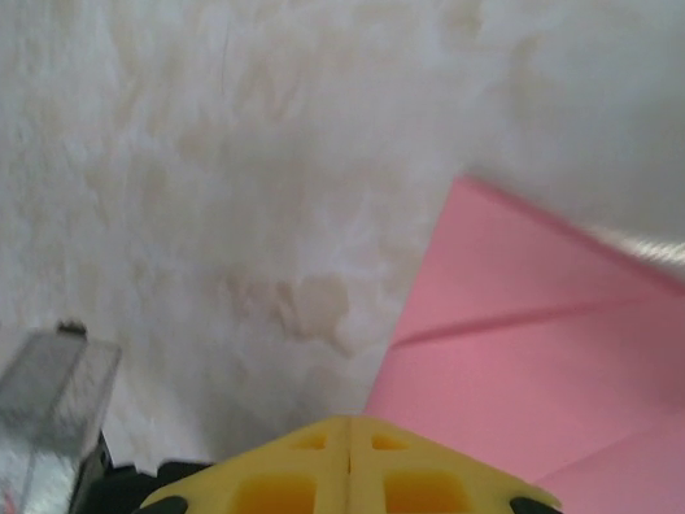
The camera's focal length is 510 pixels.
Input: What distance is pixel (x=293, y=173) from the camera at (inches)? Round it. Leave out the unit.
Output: 8
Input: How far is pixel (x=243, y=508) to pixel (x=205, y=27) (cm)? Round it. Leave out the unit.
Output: 22
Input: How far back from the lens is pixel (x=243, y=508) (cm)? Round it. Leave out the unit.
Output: 7
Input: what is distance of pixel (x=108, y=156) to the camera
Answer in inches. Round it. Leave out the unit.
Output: 12
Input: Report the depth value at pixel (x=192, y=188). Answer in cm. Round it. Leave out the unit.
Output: 24
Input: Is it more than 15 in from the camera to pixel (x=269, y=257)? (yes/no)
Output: No
